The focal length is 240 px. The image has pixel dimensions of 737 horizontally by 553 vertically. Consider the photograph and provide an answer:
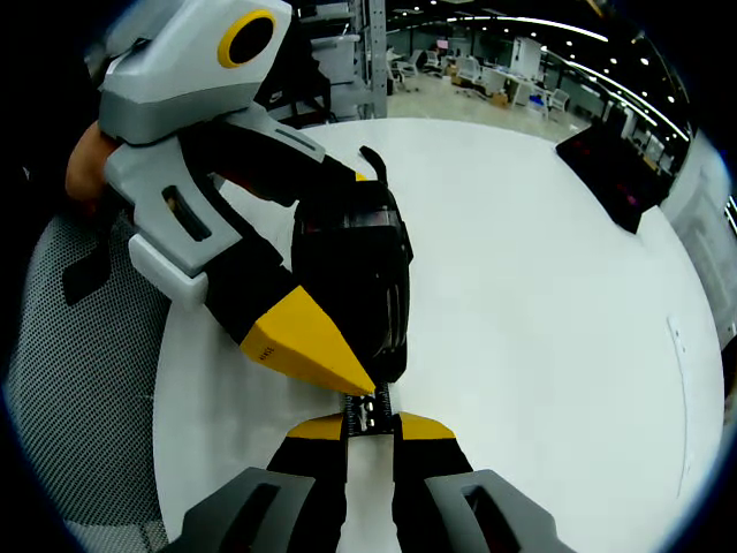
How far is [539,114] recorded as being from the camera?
8.359 feet

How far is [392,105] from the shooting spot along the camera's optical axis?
7.449 feet

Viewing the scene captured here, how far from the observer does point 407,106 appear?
2243 millimetres

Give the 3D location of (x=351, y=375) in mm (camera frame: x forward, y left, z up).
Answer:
(89, 7, -31)

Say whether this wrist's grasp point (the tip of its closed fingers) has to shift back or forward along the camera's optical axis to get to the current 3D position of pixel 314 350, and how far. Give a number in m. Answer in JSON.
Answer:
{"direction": "back", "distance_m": 0.045}

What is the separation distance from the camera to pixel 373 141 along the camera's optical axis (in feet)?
1.038

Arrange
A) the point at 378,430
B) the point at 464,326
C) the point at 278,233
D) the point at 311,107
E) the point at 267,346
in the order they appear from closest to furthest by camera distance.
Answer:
the point at 267,346
the point at 378,430
the point at 464,326
the point at 278,233
the point at 311,107

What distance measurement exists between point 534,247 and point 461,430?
0.583 feet

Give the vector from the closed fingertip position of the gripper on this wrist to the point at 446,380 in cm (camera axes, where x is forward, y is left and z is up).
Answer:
(1.6, -4.3, 0.6)

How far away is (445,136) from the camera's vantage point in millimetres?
322

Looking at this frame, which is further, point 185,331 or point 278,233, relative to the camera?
point 278,233

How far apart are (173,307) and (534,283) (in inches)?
13.00

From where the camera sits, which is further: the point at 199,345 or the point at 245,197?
the point at 245,197

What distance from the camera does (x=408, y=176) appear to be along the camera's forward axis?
9.85 inches

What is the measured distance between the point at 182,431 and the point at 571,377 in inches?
11.73

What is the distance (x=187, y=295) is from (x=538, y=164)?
45.6 cm

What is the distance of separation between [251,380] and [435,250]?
17.1 centimetres

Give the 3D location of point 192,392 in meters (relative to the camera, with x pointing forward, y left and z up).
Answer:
(0.138, 0.135, -0.076)

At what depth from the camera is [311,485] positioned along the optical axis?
5.0cm

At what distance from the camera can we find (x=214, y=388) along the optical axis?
0.141 metres

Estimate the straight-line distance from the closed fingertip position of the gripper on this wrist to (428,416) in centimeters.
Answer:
3.4

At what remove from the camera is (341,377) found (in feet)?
0.282

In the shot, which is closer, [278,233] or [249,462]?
[249,462]

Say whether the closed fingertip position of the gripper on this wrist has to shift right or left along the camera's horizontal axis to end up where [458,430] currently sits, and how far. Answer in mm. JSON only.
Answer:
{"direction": "right", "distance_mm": 49}

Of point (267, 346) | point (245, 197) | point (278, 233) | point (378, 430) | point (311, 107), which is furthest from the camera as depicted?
point (311, 107)

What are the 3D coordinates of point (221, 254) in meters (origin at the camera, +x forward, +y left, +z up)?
(0.071, 0.050, 0.013)

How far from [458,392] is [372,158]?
0.953ft
